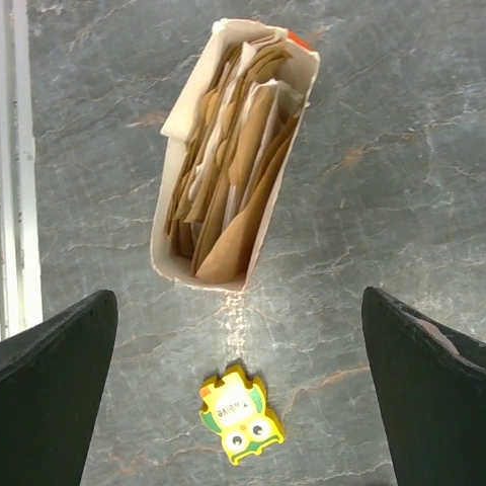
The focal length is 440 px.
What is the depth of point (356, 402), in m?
0.360
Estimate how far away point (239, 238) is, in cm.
24.4
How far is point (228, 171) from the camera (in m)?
0.246
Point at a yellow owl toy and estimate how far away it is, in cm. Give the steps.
Pixel: (237, 415)
Edge pixels: (220, 377), (259, 454)
Apparent size = √((259 − 220)² + (454 − 377)²) = 86 px
Real size ≈ 6.9 cm
Distance = focal length × real size / apparent size = 440 × 6.9 / 86 = 35.3 cm
